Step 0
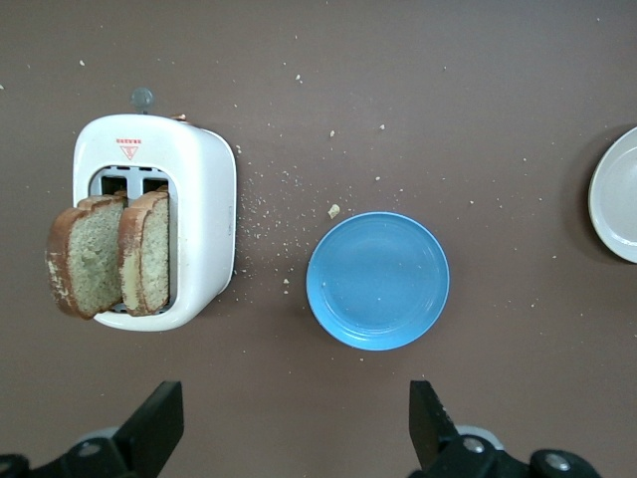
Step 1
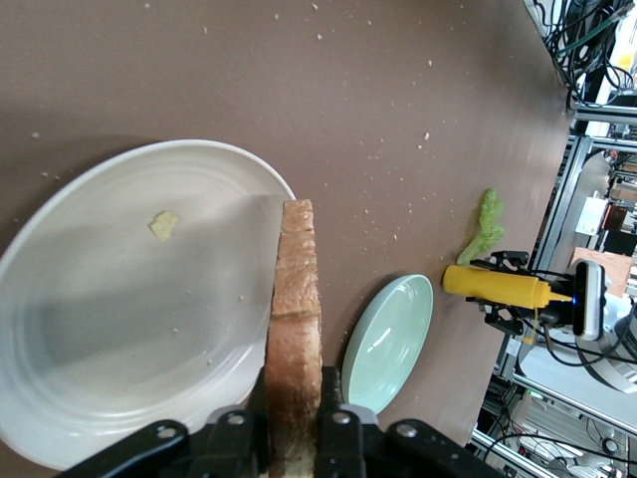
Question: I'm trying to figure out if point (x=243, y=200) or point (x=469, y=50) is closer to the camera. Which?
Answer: Point (x=243, y=200).

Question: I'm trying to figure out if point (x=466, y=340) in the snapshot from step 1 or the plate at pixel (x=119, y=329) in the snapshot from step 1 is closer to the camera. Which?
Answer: The plate at pixel (x=119, y=329) in the snapshot from step 1.

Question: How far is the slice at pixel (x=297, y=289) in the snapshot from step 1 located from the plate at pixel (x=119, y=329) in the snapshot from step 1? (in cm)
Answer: 11.9 cm.

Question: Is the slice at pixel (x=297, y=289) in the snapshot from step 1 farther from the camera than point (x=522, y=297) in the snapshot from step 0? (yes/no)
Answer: No.

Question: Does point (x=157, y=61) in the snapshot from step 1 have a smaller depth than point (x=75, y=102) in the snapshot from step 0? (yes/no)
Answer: Yes.

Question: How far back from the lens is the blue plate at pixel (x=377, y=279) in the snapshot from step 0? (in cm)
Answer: 55.1 cm.

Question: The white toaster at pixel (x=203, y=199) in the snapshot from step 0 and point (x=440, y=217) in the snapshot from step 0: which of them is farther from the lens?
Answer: Point (x=440, y=217) in the snapshot from step 0.

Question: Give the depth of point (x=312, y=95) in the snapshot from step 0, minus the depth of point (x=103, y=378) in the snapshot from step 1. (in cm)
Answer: 30.5 cm.

